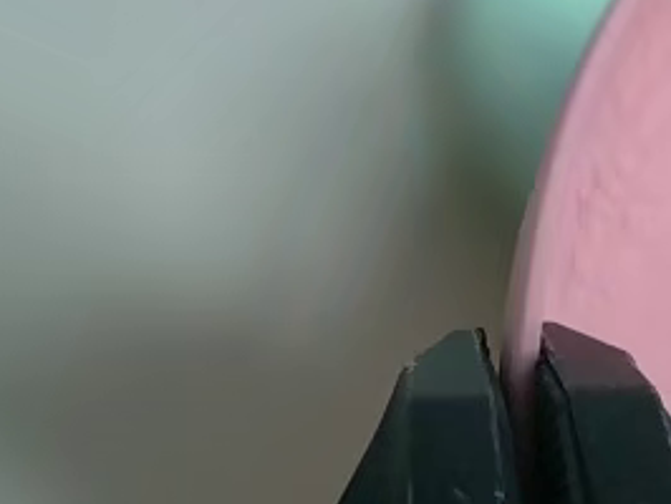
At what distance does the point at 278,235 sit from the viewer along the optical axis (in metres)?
0.201

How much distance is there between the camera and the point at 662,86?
0.429 ft

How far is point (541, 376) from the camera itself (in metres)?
0.084

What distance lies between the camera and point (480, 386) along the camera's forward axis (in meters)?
0.079

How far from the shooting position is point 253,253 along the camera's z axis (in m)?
0.196

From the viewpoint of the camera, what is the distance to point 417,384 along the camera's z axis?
0.080 meters

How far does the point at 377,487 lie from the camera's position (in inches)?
2.80
